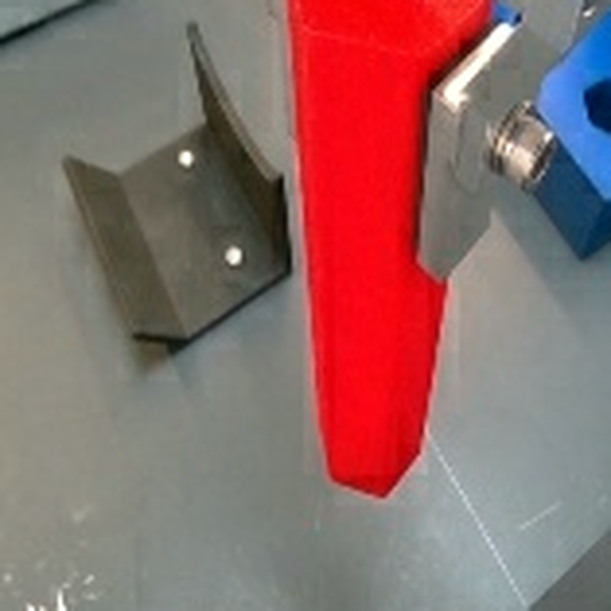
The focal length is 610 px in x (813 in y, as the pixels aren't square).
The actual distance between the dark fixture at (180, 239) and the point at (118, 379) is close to 81 millimeters.
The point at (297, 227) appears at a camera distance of 423 millimeters.
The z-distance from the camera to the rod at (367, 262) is 140 millimeters.
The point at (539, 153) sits 101 millimeters from the camera.
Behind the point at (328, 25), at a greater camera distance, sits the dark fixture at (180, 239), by 311 millimeters.
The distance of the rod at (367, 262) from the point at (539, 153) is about 48 millimeters.
